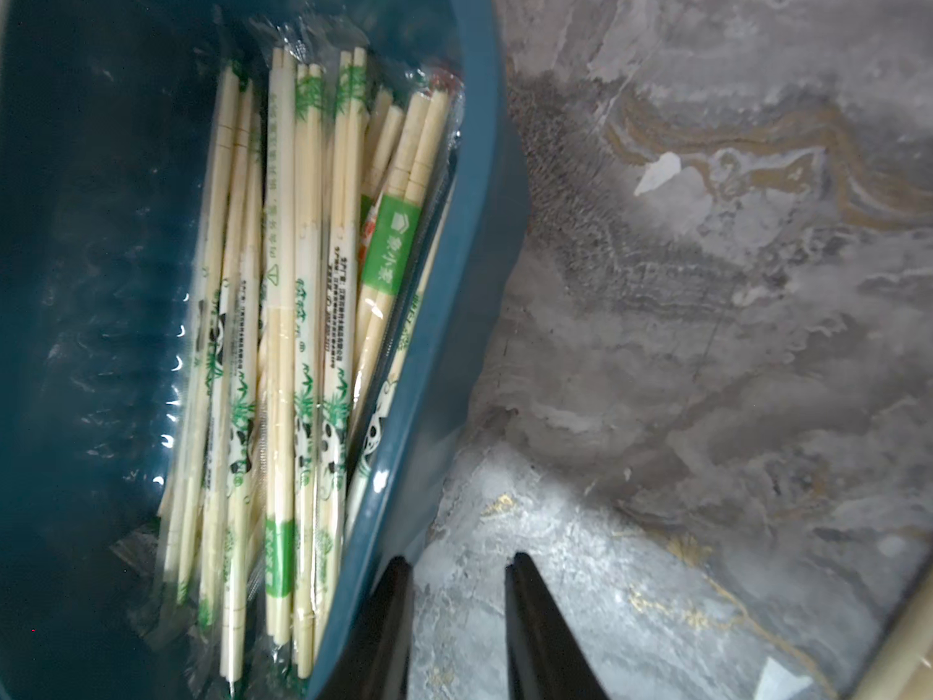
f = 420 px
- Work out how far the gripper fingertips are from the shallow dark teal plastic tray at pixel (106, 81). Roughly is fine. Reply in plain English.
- Straight-line range from the fingertips to the shallow dark teal plastic tray: 174mm.
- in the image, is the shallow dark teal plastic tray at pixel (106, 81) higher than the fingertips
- Yes.
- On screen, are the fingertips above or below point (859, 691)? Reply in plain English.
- In the picture, the fingertips are above point (859, 691).
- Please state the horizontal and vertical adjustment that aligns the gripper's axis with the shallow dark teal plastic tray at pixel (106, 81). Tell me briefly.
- The gripper should go 114mm to the left and 98mm up.
